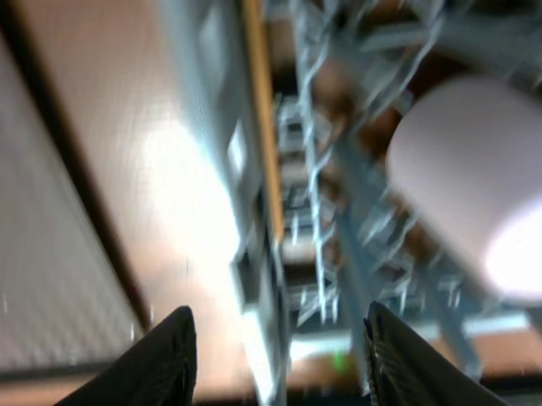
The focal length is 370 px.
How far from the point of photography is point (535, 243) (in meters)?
0.13

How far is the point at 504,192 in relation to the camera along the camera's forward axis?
0.13 metres

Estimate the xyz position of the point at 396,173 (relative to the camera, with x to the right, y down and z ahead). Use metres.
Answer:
(0.065, -0.015, 0.187)

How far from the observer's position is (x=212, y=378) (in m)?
0.35

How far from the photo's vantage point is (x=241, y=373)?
0.35 m

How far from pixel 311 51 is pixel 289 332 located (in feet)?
0.62

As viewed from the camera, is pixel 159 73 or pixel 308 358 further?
pixel 308 358

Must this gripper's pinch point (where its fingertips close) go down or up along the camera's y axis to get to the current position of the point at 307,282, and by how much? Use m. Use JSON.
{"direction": "down", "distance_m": 0.024}

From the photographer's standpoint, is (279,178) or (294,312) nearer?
(279,178)

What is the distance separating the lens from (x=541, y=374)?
1.187ft

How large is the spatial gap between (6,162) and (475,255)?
0.839ft

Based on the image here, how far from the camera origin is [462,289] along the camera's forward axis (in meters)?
0.26

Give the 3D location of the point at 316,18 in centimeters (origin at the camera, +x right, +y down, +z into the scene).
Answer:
(2.2, -9.0, 17.8)

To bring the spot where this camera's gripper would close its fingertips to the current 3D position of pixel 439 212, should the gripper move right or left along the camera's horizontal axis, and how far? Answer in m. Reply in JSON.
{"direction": "right", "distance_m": 0.071}

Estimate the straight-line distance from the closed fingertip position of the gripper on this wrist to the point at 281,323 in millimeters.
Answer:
148

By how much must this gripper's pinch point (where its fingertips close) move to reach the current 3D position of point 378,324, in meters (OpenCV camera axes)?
(0.024, -0.007, -0.012)

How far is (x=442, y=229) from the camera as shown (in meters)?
0.16

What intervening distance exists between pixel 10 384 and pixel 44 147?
0.867 ft

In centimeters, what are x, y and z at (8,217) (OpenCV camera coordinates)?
(-17.4, 0.9, 24.2)

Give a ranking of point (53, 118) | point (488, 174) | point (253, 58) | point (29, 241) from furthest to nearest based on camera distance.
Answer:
point (29, 241) → point (53, 118) → point (253, 58) → point (488, 174)

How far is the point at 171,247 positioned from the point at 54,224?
0.08 meters

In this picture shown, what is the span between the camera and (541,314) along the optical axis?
20.8 centimetres

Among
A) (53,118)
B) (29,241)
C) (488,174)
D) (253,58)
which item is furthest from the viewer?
(29,241)

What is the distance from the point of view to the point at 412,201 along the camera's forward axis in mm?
180

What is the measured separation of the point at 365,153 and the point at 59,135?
0.18 metres

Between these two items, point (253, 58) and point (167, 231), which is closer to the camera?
point (253, 58)

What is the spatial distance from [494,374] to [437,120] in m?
0.32
